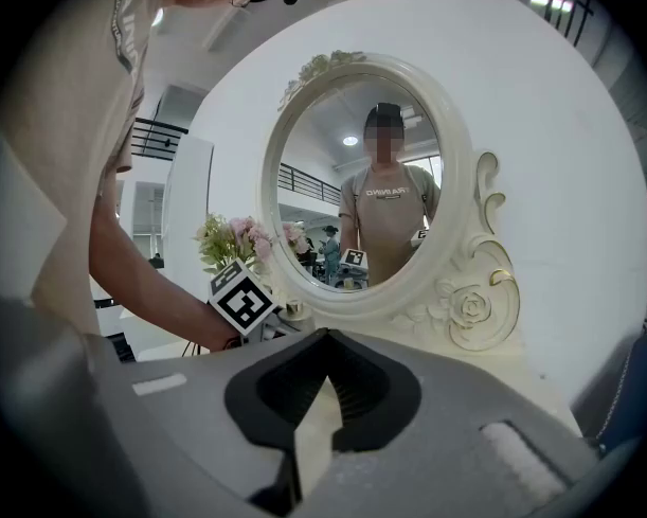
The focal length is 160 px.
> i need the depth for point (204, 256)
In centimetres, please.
Maybe 40.3 centimetres.
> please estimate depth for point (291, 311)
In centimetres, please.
Its depth is about 27.1 centimetres.
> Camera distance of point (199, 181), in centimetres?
88.1 centimetres, roughly.
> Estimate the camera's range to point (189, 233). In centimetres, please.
Roughly 86.3 centimetres from the viewpoint.
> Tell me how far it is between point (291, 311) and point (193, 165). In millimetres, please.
That's roughly 1254 millimetres.
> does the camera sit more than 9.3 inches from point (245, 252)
yes
